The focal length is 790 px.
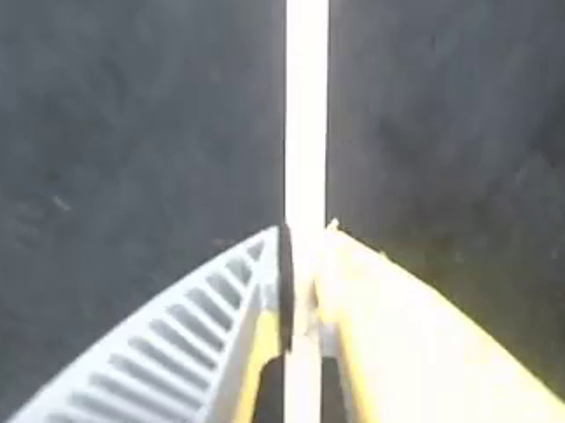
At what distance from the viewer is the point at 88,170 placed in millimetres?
172

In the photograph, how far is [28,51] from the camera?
0.544ft

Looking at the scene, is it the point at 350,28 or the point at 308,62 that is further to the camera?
the point at 350,28

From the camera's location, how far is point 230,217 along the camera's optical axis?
0.18 meters

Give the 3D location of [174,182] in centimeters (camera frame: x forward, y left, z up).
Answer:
(17.4, 2.3, 0.6)

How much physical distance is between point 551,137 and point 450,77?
0.094 ft

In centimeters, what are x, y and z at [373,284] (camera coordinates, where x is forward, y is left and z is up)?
(11.9, -1.4, -1.1)

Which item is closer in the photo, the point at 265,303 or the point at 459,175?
the point at 265,303

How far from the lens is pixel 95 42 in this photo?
0.17 metres

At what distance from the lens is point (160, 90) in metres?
0.17

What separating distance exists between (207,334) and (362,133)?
82 millimetres

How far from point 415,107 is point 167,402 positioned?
10.4 cm

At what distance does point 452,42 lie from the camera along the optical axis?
176mm

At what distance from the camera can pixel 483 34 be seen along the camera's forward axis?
0.18 metres

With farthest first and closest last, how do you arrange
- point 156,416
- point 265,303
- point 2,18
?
point 2,18 → point 265,303 → point 156,416

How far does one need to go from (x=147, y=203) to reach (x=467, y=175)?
2.86 inches

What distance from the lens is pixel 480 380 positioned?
0.317 feet

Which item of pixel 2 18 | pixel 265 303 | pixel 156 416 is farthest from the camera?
pixel 2 18

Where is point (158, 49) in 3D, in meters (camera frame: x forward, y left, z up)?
(0.169, 0.026, 0.034)

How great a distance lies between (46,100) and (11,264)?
0.116ft

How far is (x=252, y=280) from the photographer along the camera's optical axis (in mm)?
119
